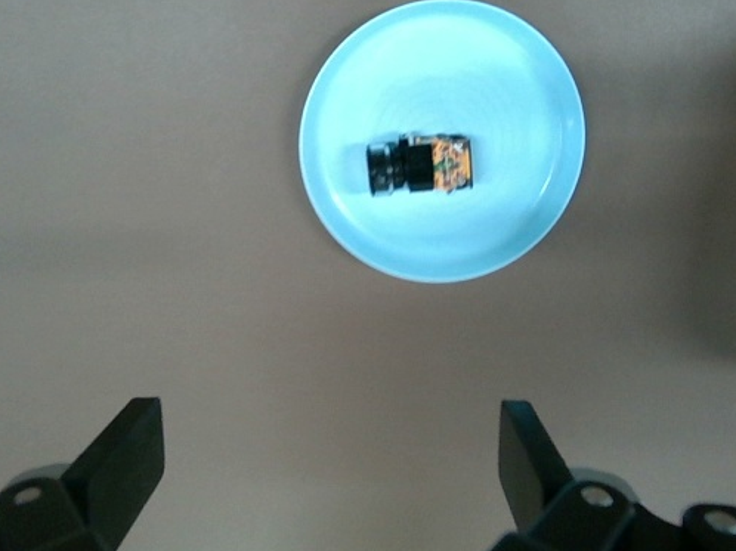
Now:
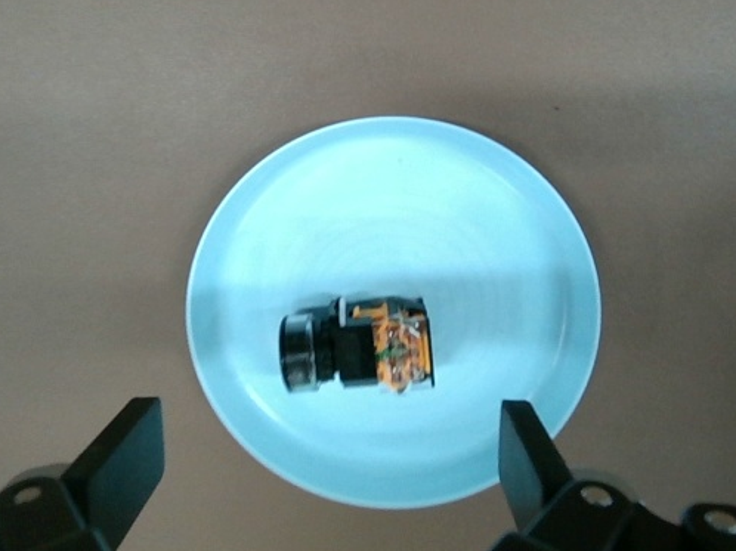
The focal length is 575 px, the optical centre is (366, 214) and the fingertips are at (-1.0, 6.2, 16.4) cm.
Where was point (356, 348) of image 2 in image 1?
[420, 160]
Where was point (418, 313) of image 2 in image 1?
[461, 138]
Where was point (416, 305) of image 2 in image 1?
[458, 135]
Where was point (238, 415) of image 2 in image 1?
[335, 222]
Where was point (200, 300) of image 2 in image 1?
[308, 140]
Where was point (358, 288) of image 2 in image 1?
[416, 127]
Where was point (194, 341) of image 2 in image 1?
[305, 169]
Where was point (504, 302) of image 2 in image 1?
[518, 133]
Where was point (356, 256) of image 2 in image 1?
[416, 103]
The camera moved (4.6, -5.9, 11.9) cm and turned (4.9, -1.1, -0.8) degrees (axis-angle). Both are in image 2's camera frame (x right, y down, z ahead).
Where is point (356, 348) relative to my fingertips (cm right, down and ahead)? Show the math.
In image 1: (420, 160)
Lens distortion: small
Corrected for the turn = (420, 160) rotated by (-4.9, 1.1, 0.8) degrees = (431, 210)
Parallax in y = 210 - 348 = -138 px
Pixels from centre = 210 - 214 = -4 px
Depth = (focal length × move down - pixels from centre × move ahead) / parallax = (575 × (-5.9) - (-4) × 11.9) / (-138) = (-3392.5 - (-47.6)) / (-138) = -3344.9 / (-138) = 24.2 cm
Right of the camera = (x - centre x) × depth / focal length = (356 - 366) × 24.2 / 575 = -0.4 cm
Down from the camera = (y - centre y) × depth / focal length = (348 - 214) × 24.2 / 575 = 5.6 cm
Offset = (right, down, depth) - fingertips = (-0.4, 5.6, 24.2) - (-1.0, 6.2, 16.4) = (0.6, -0.6, 7.8) cm
Between the fingers? no
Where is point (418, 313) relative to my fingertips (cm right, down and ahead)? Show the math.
In image 1: (461, 138)
Lens distortion: small
Corrected for the turn = (461, 138) rotated by (-4.9, 1.1, 0.8) degrees = (472, 189)
Parallax in y = 189 - 313 = -124 px
Pixels from centre = 189 - 214 = -25 px
Depth = (focal length × move down - pixels from centre × move ahead) / parallax = (575 × (-5.9) - (-25) × 11.9) / (-124) = (-3392.5 - (-297.5)) / (-124) = -3095 / (-124) = 25.0 cm
Right of the camera = (x - centre x) × depth / focal length = (418 - 366) × 25.0 / 575 = 2.3 cm
Down from the camera = (y - centre y) × depth / focal length = (313 - 214) × 25.0 / 575 = 4.3 cm
Offset = (right, down, depth) - fingertips = (2.3, 4.3, 25.0) - (-1.0, 6.2, 16.4) = (3.3, -1.9, 8.6) cm
Between the fingers? no
